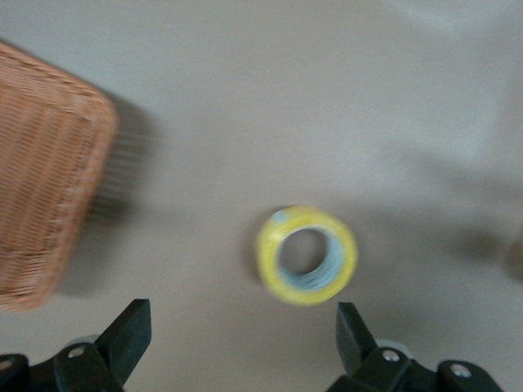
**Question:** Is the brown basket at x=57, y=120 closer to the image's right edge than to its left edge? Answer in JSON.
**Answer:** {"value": "no"}

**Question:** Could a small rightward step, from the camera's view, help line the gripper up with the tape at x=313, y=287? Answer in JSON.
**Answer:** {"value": "yes"}

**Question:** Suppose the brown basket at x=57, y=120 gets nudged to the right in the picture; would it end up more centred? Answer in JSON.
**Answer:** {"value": "yes"}

